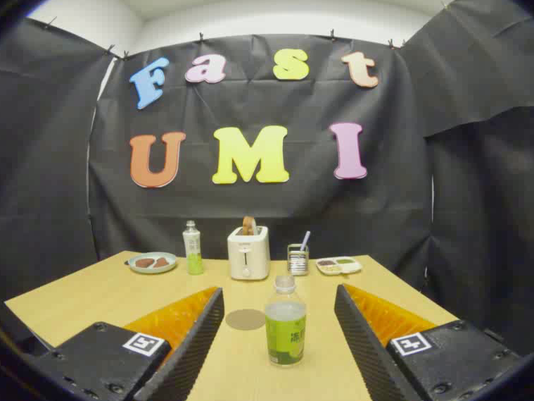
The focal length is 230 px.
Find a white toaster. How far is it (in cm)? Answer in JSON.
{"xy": [248, 254], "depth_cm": 66.2}
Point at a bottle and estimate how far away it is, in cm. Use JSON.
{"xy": [285, 323], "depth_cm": 25.6}
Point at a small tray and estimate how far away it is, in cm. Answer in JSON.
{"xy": [338, 266], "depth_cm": 72.5}
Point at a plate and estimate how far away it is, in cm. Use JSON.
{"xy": [151, 263], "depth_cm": 71.1}
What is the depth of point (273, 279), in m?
0.680
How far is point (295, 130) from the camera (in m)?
0.999
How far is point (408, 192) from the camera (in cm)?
96.4
